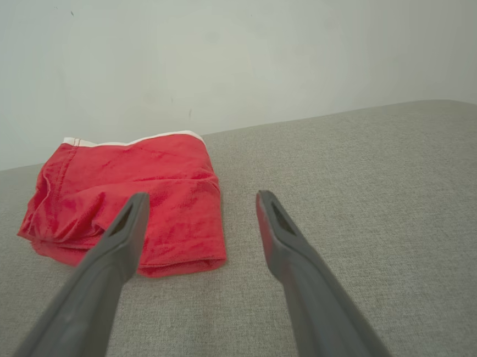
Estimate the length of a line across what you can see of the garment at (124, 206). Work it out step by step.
Actual size ≈ 16.7 cm
Opposite edges: (26, 212), (220, 201)
Size in the image = √((220 - 26)² + (212 - 201)²) = 194 px
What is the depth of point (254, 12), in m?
0.51
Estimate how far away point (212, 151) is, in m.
0.39
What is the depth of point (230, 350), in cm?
16.5
